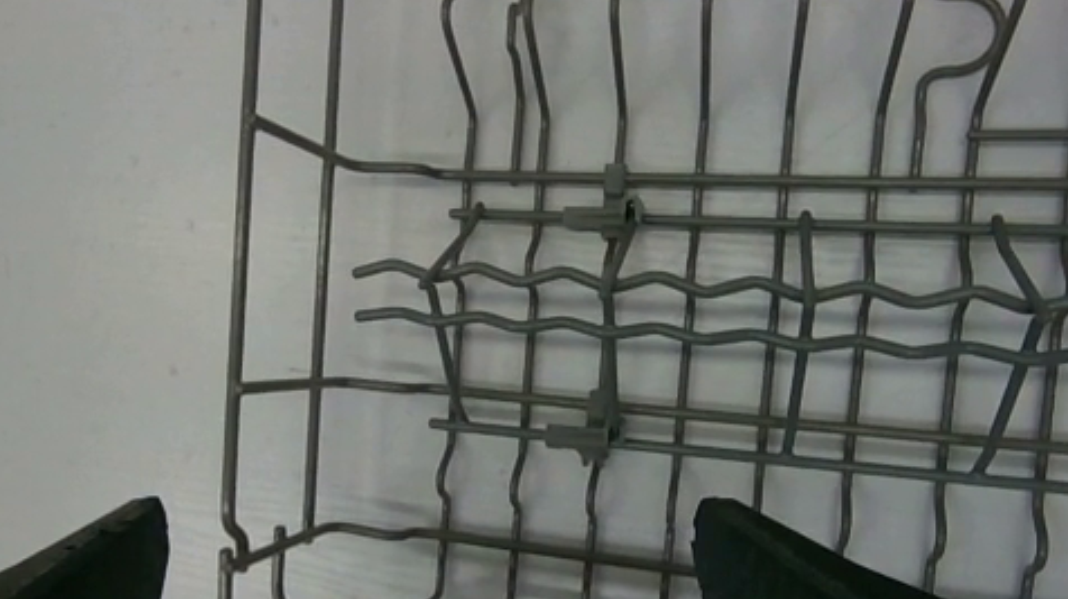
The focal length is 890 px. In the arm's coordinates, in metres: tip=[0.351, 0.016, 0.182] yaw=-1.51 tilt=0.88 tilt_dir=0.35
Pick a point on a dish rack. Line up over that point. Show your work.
Dish rack: at (683, 171)
Spot straight below the gripper: (593, 445)
Gap right in the image ≈ 0.032 m
Gap up in the image ≈ 0.098 m
Image right, in the arm's axes = (cos(yaw), sin(yaw)) = (cos(-1.51), sin(-1.51)) = (0.061, -0.998)
Image up, in the arm's axes = (-sin(yaw), cos(yaw)) = (0.998, 0.061)
Move = gap right * image right + gap up * image up = 0.032 * (0.061, -0.998) + 0.098 * (0.998, 0.061) = (0.100, -0.026) m
New position = tip + move = (0.351, 0.016) + (0.100, -0.026) = (0.451, -0.010) m
Length of the move = sqrt(0.100^2 + (-0.026)^2) = 0.103 m
Lined up to begin with (within 0.02 m)? 0.103 >= 0.02, so no
